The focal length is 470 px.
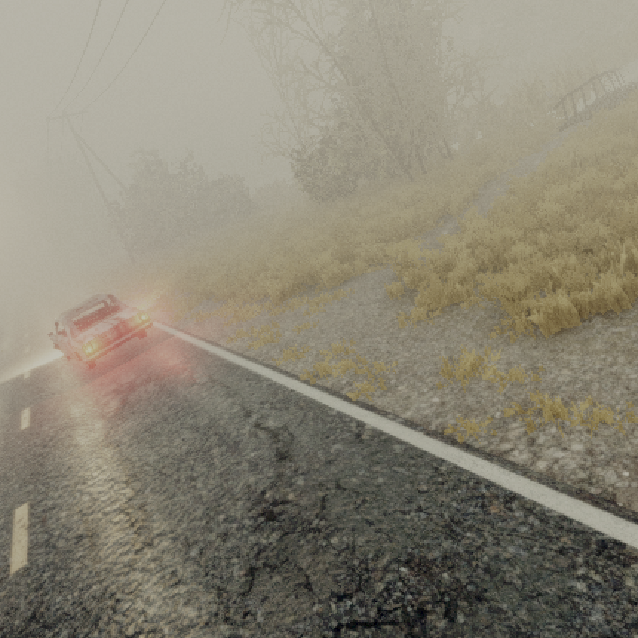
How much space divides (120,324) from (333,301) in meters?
4.98

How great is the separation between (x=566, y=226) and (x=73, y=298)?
98.4ft

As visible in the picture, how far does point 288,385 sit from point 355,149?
49.4 ft

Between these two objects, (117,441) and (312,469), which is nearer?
(312,469)

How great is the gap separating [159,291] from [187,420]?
44.3ft

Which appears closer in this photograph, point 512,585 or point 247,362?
point 512,585

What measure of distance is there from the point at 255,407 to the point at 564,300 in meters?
3.87

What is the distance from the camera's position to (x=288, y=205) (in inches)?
1036

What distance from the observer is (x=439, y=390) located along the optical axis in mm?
5390

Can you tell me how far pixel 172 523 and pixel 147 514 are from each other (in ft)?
1.51

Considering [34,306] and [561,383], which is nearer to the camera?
[561,383]

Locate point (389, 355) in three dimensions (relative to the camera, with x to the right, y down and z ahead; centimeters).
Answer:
(93, 47, 658)

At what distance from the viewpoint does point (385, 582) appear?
3.30 m

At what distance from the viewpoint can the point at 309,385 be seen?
6.41m

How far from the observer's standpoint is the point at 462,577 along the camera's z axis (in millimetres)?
3147

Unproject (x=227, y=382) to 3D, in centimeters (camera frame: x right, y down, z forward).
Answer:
(-145, 96, 746)

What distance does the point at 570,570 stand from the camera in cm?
297

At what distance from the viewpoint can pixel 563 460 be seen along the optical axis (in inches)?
153

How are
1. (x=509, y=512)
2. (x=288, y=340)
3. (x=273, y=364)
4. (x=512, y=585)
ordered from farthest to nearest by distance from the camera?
1. (x=288, y=340)
2. (x=273, y=364)
3. (x=509, y=512)
4. (x=512, y=585)

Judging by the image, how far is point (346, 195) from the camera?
66.3 ft

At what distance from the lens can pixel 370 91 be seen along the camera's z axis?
17.8 metres

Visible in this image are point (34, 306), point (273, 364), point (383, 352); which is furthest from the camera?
point (34, 306)
